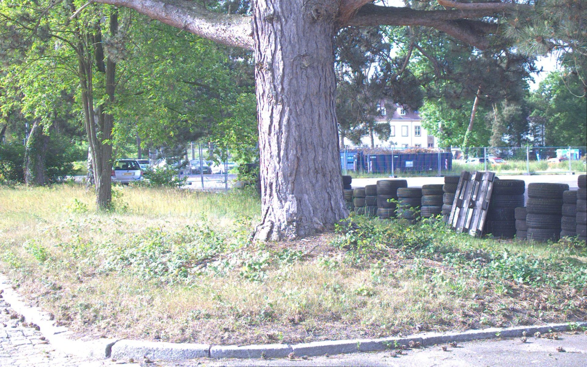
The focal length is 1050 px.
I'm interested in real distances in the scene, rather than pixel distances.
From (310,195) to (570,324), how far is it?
12.2 feet

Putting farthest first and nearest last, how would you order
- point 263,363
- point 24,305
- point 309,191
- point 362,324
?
point 309,191
point 24,305
point 362,324
point 263,363

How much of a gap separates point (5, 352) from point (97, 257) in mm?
4914

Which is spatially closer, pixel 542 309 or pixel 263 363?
pixel 263 363

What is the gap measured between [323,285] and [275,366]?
6.61 ft

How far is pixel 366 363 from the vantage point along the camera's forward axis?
747cm

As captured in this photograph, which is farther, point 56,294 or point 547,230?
point 547,230

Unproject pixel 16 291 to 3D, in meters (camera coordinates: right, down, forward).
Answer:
(-3.06, 1.24, 11.69)

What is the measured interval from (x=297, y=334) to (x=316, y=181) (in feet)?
12.0

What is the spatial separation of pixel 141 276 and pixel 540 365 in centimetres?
441

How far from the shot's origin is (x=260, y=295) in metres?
8.88

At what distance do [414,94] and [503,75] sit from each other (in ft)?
7.03

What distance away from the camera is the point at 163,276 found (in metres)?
10.6

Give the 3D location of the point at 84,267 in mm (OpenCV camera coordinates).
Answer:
(-2394, 1006, 12132)

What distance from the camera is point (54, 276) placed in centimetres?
1238

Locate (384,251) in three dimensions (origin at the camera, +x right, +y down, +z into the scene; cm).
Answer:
(97, 74, 1088)

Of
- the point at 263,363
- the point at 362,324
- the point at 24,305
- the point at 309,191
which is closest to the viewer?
the point at 263,363

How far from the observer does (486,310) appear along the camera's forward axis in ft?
28.9

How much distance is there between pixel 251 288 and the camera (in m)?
9.12

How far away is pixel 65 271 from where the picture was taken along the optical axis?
12447 mm

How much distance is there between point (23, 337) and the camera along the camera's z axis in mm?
8958

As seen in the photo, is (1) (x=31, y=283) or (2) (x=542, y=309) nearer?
(2) (x=542, y=309)

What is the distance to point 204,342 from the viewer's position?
7.87 metres
